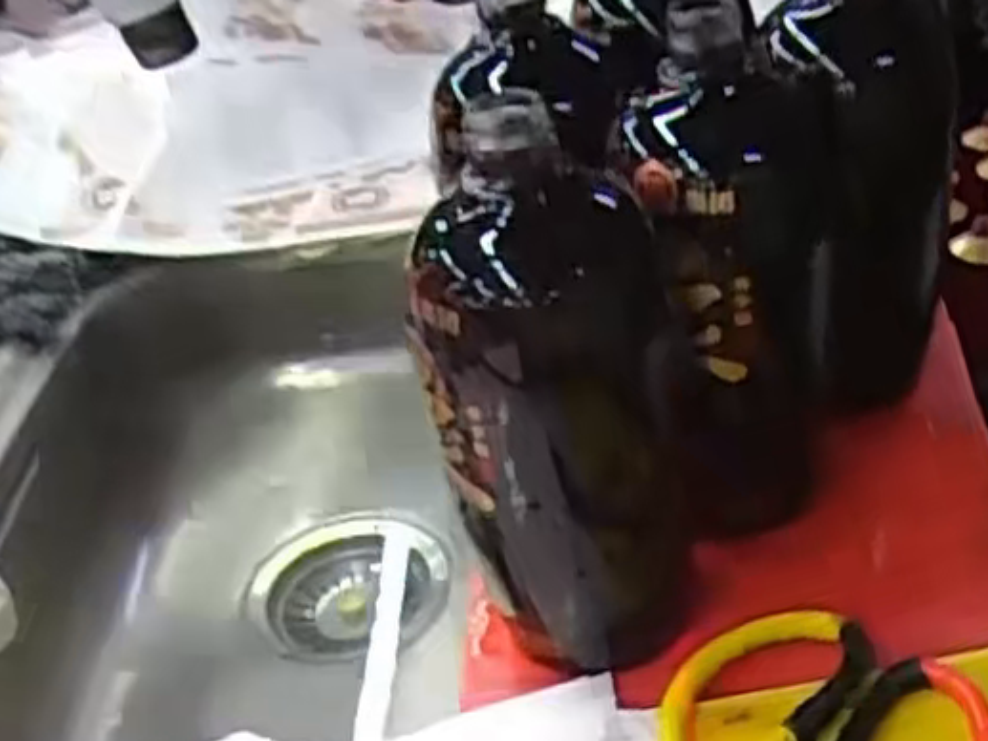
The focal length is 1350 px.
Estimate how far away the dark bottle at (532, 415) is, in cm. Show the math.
Edges: (492, 92), (605, 669)
Actual size: about 19.9 cm
Apparent size = sqrt((605 - 492)^2 + (669 - 92)^2) = 588 px
Distance = focal length * actual size / apparent size = 1350 * 19.9 / 588 = 45.7 cm
